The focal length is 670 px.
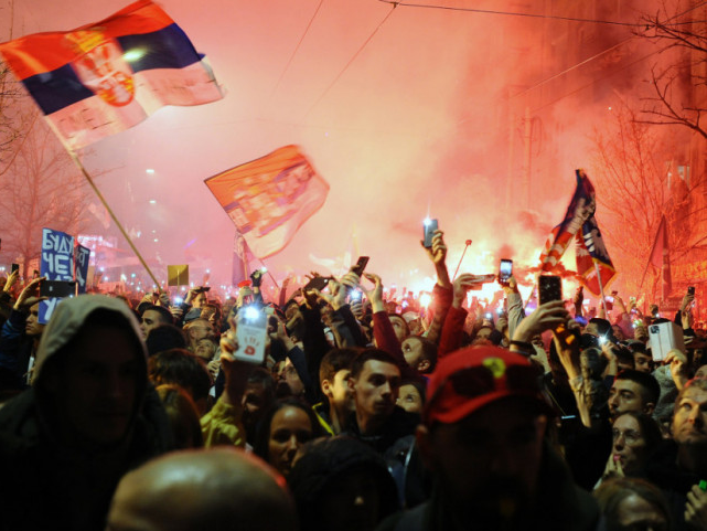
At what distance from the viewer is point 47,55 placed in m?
7.09

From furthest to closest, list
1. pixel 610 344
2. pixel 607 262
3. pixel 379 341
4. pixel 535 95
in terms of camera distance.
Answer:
pixel 535 95
pixel 607 262
pixel 610 344
pixel 379 341

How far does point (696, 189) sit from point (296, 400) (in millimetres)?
30185

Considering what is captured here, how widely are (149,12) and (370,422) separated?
5966mm

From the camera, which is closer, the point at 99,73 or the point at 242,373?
the point at 242,373

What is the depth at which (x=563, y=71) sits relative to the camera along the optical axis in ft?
156

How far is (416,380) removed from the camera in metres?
4.54

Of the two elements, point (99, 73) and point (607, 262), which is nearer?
point (99, 73)

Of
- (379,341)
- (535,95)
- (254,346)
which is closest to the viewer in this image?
(254,346)

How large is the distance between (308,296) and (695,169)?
29.8 metres

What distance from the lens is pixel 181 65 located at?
26.3ft

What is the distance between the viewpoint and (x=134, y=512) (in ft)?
4.04

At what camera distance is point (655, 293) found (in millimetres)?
25659

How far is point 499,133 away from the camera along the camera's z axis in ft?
165

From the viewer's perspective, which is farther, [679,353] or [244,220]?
[244,220]

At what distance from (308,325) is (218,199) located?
4.14 m

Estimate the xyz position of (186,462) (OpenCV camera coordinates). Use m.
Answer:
(-0.31, 0.36, 1.24)

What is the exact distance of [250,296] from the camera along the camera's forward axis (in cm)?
934

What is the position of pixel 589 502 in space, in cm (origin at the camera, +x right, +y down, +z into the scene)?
(61, 61, 174)

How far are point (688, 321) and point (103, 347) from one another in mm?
10721

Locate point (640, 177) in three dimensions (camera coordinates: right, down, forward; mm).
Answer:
(11857, -3647, 27815)

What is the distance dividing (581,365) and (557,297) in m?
0.68

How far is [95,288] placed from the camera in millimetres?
15554
